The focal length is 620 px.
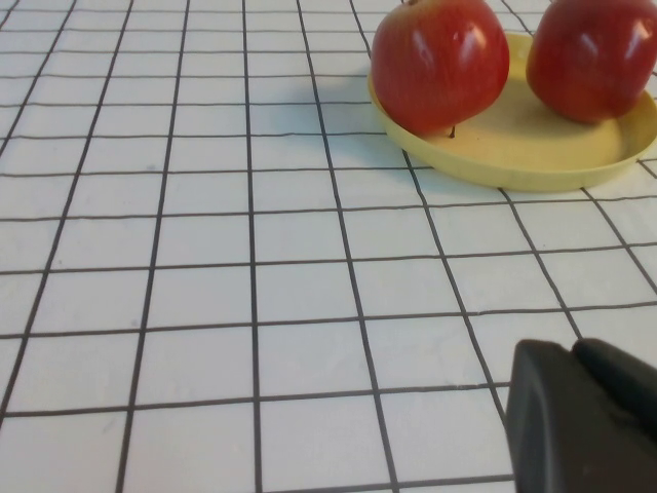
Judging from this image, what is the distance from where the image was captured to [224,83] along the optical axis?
436 millimetres

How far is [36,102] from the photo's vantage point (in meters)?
0.406

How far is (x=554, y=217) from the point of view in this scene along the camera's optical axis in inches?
13.30

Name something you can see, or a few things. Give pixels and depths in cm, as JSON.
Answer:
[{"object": "apples", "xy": [440, 64], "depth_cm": 33.9}]

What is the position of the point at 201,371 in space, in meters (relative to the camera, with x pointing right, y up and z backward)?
(-0.050, -0.048, -0.254)

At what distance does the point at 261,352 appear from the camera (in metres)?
0.263

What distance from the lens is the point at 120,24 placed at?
50.0 cm

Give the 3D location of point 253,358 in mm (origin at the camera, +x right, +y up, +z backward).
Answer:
(-30, -44, -260)

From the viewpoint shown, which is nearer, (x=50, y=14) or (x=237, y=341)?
(x=237, y=341)

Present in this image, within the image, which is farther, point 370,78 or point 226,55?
point 226,55

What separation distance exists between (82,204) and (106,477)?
0.162 meters

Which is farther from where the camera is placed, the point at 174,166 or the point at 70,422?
the point at 174,166

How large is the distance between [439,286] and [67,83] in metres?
0.295

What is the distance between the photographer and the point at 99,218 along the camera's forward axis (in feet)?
1.061

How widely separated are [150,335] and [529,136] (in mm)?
264

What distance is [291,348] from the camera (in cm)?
26.5

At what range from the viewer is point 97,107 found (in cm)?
40.5

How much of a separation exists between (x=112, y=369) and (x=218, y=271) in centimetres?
6.8
